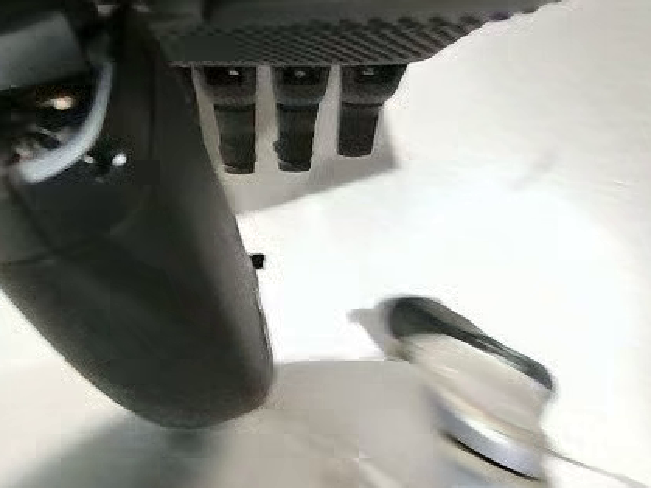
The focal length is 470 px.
Prompt: Tell me the distance between point x=181, y=341 and point x=240, y=97. Give it in meters. Roughly is fine.
Response: 0.08m

Prompt: Distance of point x=247, y=126 relative to point x=11, y=249 (meters)? Roughly is fine.
Response: 0.10m

Prompt: Could you check if point x=11, y=249 is closer to the camera than 0.022m? (yes/no)
Response: No

Prompt: Assess if point x=33, y=0 is at a larger distance from the camera than point x=240, y=97. (yes/no)
Response: No

Prompt: Give the 3D distance separating point x=33, y=0 and point x=409, y=137. Give it in meters. Roughly is fine.
Response: 0.66m

